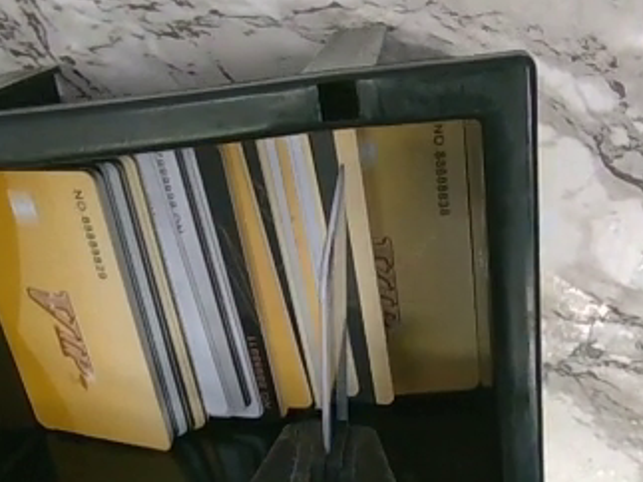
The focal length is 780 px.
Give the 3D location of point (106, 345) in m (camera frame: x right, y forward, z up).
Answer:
(-0.063, 0.230, -0.031)

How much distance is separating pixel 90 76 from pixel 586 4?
13.5 centimetres

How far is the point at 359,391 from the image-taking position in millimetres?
244

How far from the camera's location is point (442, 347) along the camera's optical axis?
24.1 centimetres

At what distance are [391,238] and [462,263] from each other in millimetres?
23

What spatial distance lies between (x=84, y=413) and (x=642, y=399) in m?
0.178

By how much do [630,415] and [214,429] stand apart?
0.136 meters

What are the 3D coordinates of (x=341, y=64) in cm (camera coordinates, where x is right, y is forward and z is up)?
(0.4, 17.0, 3.6)

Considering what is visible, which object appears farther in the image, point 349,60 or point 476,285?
point 476,285

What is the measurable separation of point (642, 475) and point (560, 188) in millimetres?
108

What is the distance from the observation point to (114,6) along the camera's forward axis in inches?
8.66

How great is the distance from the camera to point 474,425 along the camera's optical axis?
228mm

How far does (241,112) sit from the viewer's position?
5.84 inches

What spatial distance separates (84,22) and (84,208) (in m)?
0.050

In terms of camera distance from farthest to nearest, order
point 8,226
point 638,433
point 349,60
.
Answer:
point 638,433, point 8,226, point 349,60

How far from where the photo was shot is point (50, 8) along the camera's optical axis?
222mm

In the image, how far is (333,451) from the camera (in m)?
0.123

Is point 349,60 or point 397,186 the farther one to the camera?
point 397,186

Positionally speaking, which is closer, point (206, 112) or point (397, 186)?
point (206, 112)

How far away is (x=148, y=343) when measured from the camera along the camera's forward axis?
229 millimetres

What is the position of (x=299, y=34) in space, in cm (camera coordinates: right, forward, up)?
(-0.5, 21.7, 5.4)

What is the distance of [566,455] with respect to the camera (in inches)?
10.01

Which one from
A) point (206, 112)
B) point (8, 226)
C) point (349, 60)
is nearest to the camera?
point (206, 112)
